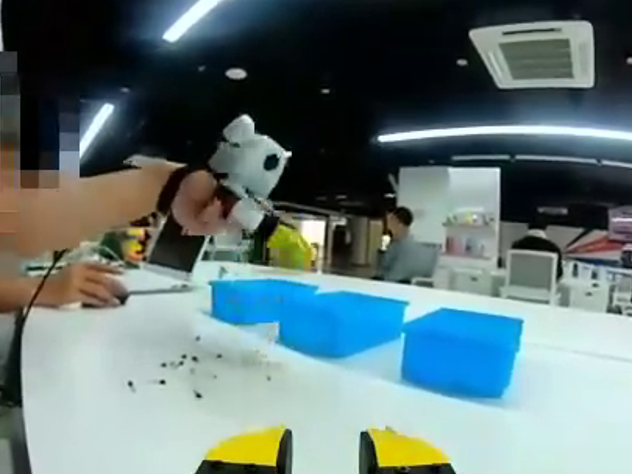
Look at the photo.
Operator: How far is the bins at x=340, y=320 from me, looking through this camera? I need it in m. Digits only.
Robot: 0.356
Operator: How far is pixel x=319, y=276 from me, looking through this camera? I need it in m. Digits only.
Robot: 1.358
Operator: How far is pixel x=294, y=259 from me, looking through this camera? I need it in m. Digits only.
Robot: 0.318
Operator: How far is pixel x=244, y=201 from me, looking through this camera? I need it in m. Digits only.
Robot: 0.340
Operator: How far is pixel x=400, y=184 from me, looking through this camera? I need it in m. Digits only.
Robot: 4.846
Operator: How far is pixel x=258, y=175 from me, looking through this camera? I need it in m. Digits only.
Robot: 0.380
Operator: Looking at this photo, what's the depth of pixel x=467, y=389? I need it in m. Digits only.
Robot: 0.257
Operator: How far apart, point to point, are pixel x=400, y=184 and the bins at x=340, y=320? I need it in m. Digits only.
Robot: 4.744
